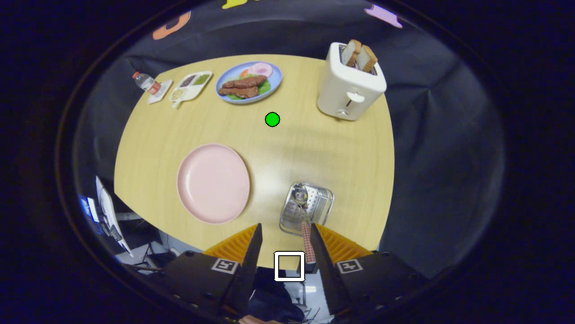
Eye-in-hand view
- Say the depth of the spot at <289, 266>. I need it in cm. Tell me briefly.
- Maybe 30.3 cm.
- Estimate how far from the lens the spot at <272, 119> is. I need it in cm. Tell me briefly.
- 35.3 cm, roughly.
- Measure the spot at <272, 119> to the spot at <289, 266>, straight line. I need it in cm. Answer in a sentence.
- It's about 45.8 cm.
